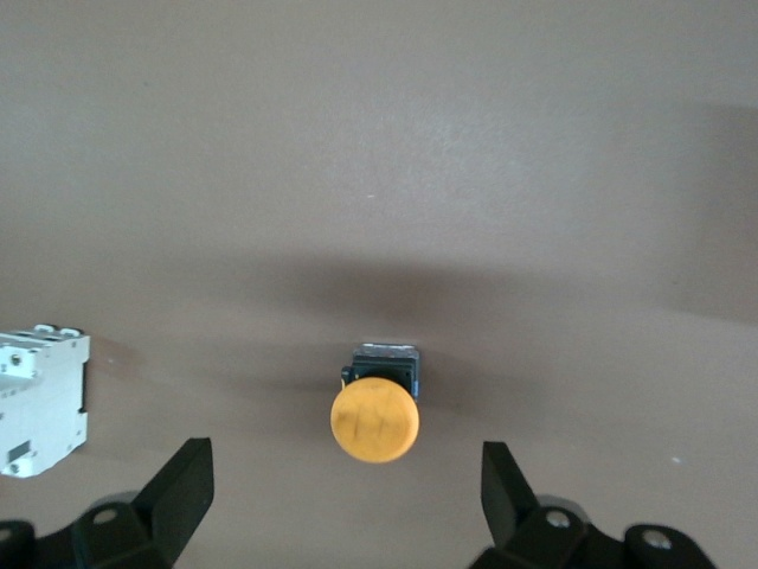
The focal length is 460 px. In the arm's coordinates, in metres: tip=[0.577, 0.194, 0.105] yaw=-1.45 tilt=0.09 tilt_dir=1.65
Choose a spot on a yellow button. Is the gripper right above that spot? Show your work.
Yellow button: pixel (374, 420)
Where the gripper would land: (363, 414)
Offset right in the picture ≈ 0.005 m
Offset up in the picture ≈ -0.003 m
Picture right, in the arm's axes = (cos(yaw), sin(yaw)) = (cos(-1.45), sin(-1.45)) = (0.121, -0.993)
Picture up, in the arm's axes = (-sin(yaw), cos(yaw)) = (0.993, 0.121)
Move = offset right × picture right + offset up × picture up = 0.005 × (0.121, -0.993) + (-0.003) × (0.993, 0.121) = (-0.002, -0.005) m
Target = tip + move = (0.577, 0.194) + (-0.002, -0.005) = (0.575, 0.189) m
Distance to move = √((-0.002)² + (-0.005)²) = 0.005 m
Lined up (within 0.02 m)? 0.005 < 0.02, so yes
